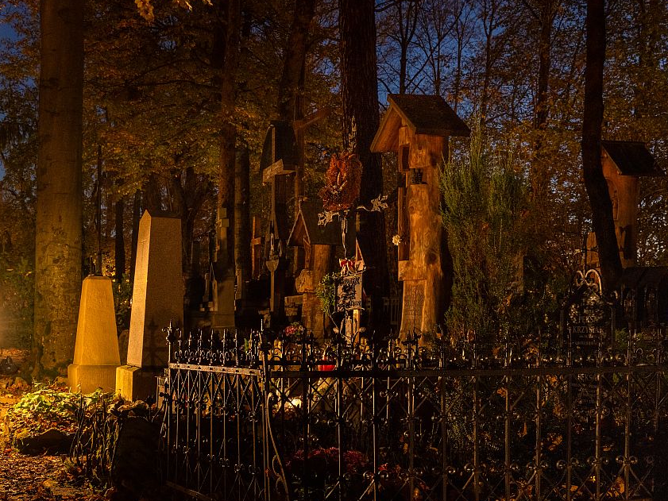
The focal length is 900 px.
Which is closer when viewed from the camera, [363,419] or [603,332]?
[363,419]

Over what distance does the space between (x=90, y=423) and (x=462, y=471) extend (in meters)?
3.89

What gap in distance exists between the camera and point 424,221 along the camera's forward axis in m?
10.8

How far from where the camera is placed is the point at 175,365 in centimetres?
731

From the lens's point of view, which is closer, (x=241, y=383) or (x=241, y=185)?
(x=241, y=383)

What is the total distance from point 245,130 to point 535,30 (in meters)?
10.1

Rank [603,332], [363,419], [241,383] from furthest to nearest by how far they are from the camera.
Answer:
1. [603,332]
2. [363,419]
3. [241,383]

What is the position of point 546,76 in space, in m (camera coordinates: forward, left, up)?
(26.01, -6.05, 4.98)

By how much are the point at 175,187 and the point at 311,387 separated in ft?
78.8

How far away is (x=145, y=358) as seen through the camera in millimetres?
11108

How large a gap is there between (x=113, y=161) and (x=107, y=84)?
2573 mm

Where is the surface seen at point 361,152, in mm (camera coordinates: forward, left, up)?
(13318, -405, 1454)

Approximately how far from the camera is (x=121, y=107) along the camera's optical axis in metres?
26.1

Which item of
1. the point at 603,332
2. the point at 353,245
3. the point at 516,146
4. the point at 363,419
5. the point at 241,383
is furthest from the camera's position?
the point at 516,146

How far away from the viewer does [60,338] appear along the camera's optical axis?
12.6m

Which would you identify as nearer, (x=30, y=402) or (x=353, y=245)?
(x=30, y=402)

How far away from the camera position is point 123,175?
90.4ft

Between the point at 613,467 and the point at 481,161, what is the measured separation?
3.53 meters

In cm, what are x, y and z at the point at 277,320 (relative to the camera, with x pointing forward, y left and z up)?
(1737, 109, -134)

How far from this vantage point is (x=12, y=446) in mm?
10145

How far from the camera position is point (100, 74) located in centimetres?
2564

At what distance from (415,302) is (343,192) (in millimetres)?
2832

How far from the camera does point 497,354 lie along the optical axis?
7.88 m
